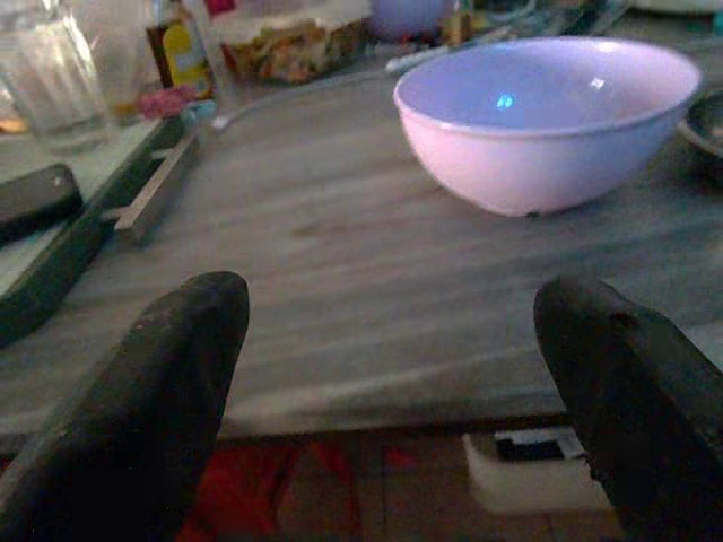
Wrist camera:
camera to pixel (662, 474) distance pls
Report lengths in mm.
It's roughly 63 mm from the lens.
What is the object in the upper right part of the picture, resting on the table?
A light purple bowl.
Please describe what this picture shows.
Two dark gripper fingers extend over a grey, streaked tabletop that holds a pale bowl, a tray with a metal handle and assorted items in the background.
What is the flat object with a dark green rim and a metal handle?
A tray.
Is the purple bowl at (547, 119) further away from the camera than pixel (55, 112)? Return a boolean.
false
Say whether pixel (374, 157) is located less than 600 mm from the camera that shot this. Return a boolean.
true
